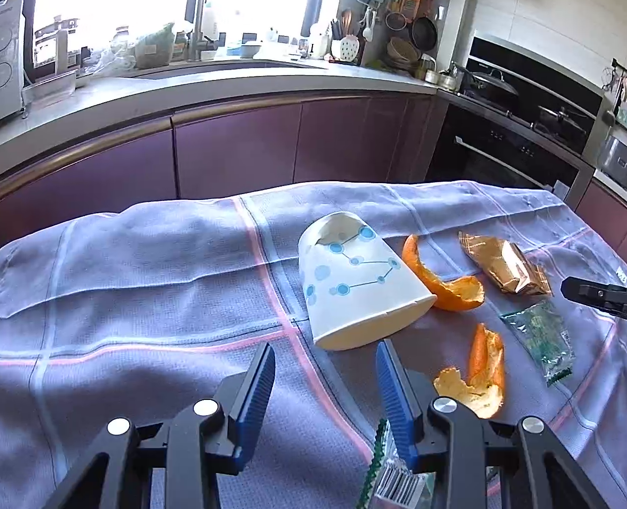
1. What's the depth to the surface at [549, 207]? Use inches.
~17.4 in
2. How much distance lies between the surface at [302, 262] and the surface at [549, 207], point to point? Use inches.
~20.4 in
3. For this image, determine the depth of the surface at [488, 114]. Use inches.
~48.8 in
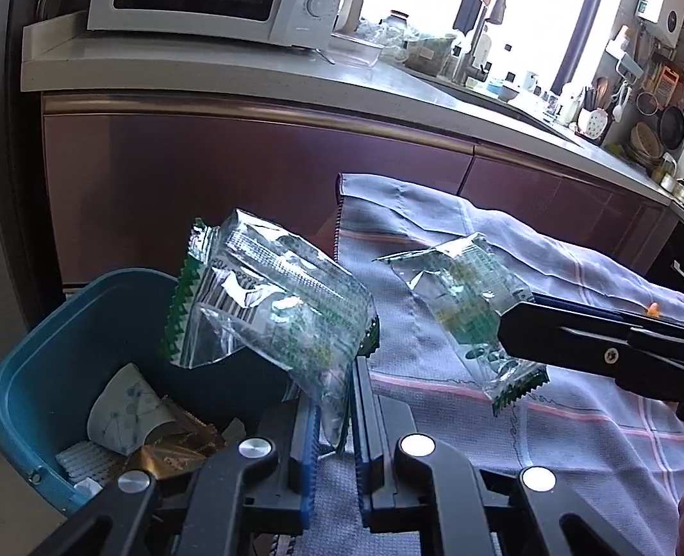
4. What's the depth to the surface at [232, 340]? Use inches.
~3.7 in
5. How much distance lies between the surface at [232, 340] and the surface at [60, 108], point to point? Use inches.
~19.5 in
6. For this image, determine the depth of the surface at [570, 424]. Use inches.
~9.3 in
